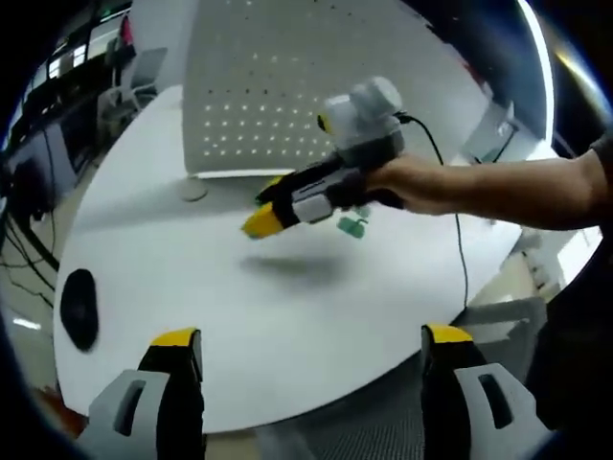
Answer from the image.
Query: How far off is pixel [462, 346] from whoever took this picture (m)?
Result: Approx. 0.067 meters.
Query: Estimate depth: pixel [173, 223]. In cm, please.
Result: Approx. 23.9 centimeters.
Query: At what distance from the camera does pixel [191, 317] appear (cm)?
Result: Approx. 17.9 centimeters.
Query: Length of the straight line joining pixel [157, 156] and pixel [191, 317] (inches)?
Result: Approx. 13.1 inches.
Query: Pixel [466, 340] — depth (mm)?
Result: Approx. 70 millimeters.
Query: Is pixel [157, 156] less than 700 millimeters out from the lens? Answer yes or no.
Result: Yes.
